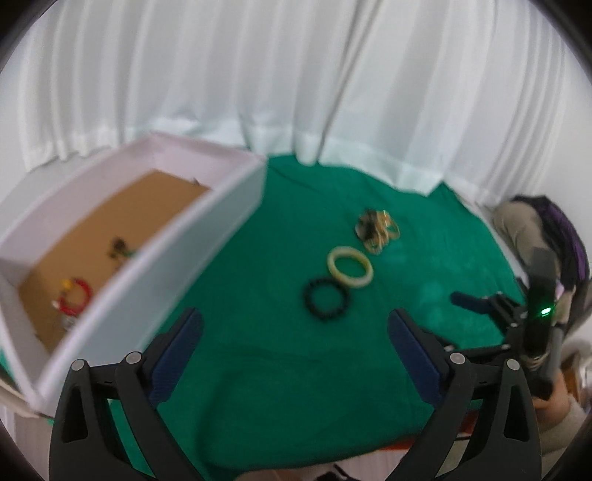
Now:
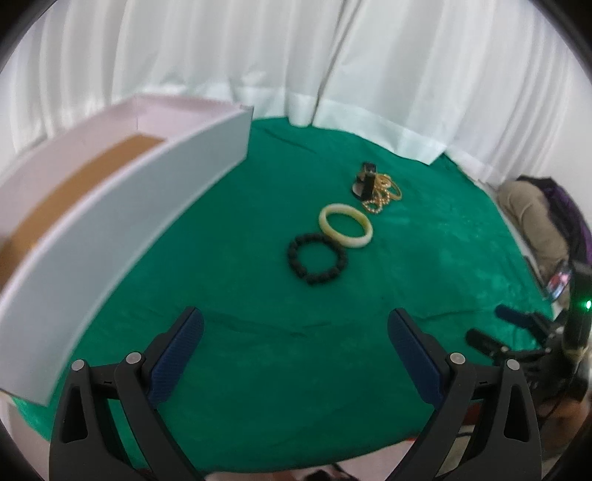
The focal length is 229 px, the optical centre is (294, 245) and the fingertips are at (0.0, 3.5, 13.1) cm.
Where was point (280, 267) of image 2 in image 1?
[297, 307]
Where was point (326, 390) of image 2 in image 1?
[337, 402]
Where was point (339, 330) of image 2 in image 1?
[346, 356]
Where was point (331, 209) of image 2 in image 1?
[338, 253]
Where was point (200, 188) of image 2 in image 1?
[224, 236]
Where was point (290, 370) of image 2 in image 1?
[309, 387]
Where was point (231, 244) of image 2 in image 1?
[255, 288]
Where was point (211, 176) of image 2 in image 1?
[232, 222]
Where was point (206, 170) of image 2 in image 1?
[229, 221]
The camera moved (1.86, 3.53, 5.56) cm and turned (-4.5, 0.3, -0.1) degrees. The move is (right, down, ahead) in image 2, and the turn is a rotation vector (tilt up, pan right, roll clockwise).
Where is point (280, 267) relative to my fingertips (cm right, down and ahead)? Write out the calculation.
Same point in image 1: (297, 307)
Lens distortion: too large to triangulate
Depth by eye ≈ 24.6 cm
Right of the camera = (x − centre x) × depth ÷ focal length = (280 − 294) × 24.6 ÷ 229 = -1.5 cm
Down from the camera = (y − centre y) × depth ÷ focal length = (267 − 245) × 24.6 ÷ 229 = 2.4 cm
From the fingertips = (right, down, depth) − fingertips = (-1.5, 2.4, 24.6) − (0.0, 3.5, 13.1) = (-1.5, -1.1, 11.5) cm
Between the fingers? no
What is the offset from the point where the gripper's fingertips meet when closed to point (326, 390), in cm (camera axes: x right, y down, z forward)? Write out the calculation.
Same point in image 1: (337, 402)
Lens distortion: too large to triangulate
Depth by eye ≈ 16.3 cm
Right of the camera ≈ 2.8 cm
Down from the camera ≈ 12.3 cm
From the fingertips = (right, down, depth) − fingertips = (2.8, 12.3, 16.3) − (0.0, 3.5, 13.1) = (2.8, 8.8, 3.2) cm
Between the fingers? no
